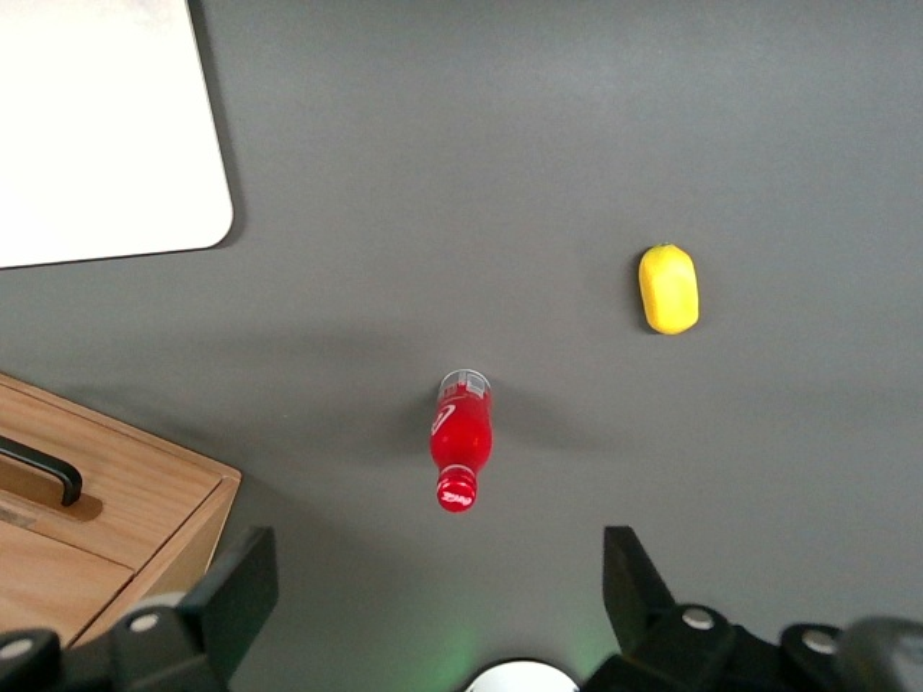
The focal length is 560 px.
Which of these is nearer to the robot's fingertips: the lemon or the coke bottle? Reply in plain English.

Closer one's the coke bottle.

